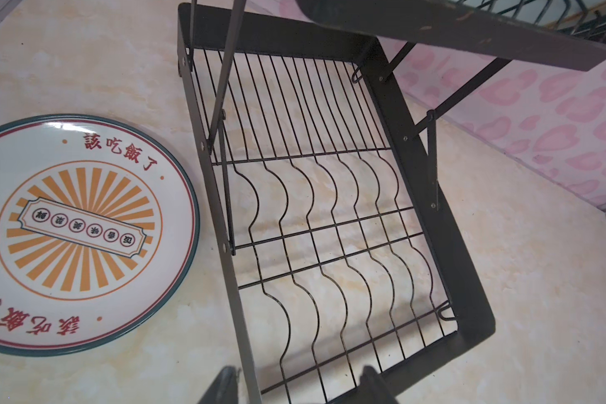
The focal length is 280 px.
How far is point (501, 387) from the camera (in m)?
0.384
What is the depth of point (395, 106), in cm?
40.4
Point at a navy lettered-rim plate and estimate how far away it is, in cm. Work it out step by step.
Pixel: (53, 217)
Edge pixels: (53, 114), (53, 355)
Apparent size = 355 - 114 = 241 px
Real size ≈ 19.8 cm
Depth = focal length · real size / apparent size = 280 · 19.8 / 241 = 23.0 cm
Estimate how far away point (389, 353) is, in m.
0.325
